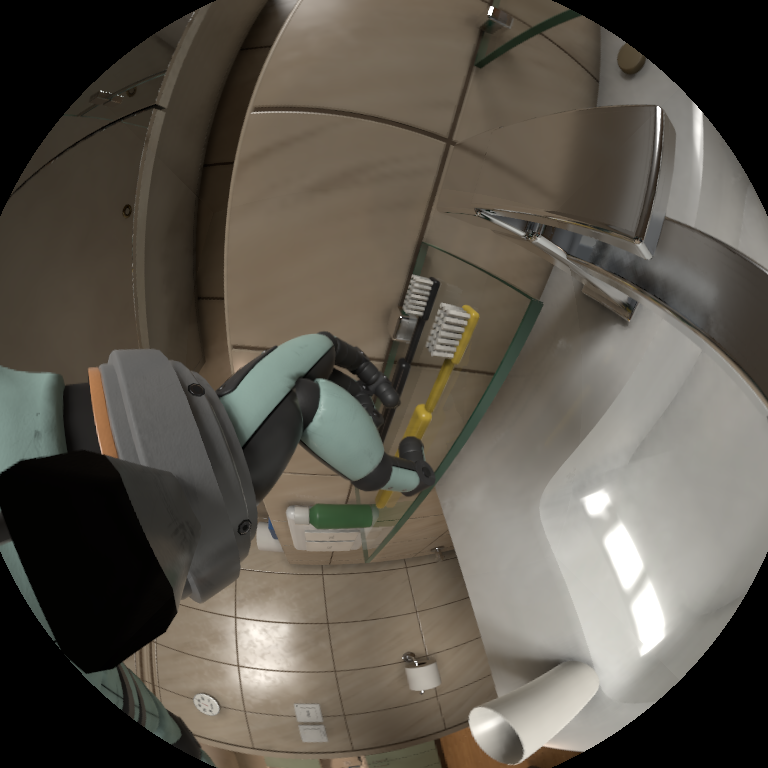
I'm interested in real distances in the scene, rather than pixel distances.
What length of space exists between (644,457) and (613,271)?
0.23 m

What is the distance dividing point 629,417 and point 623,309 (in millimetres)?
100

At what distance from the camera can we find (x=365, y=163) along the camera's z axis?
13.2 centimetres

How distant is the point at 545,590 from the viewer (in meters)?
0.15

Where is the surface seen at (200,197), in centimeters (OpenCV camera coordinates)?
(-25.0, -25.4, 21.1)

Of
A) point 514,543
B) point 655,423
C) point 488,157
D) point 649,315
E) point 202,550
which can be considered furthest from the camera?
point 514,543

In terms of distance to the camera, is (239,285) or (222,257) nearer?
(239,285)

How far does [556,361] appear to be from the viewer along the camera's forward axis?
20.2 centimetres

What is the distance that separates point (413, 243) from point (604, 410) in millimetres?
207

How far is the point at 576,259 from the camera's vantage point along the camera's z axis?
8.8 cm

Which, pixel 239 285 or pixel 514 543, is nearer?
pixel 239 285

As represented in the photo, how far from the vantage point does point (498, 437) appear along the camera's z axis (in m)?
0.28

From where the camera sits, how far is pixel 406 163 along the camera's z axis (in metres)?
0.14

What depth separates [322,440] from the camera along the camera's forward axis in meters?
0.08

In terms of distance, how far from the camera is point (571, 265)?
0.10 m

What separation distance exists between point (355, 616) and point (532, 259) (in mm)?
1075

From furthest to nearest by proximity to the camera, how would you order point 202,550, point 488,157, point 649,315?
1. point 649,315
2. point 488,157
3. point 202,550

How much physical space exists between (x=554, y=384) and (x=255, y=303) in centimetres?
27.9

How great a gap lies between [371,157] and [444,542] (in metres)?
1.01

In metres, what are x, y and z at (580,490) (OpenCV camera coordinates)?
(0.209, 0.113, 0.195)

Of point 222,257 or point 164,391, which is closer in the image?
point 164,391

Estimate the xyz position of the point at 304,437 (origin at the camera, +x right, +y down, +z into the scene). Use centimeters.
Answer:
(-2.5, 1.7, 7.7)

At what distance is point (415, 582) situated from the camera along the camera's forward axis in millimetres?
779
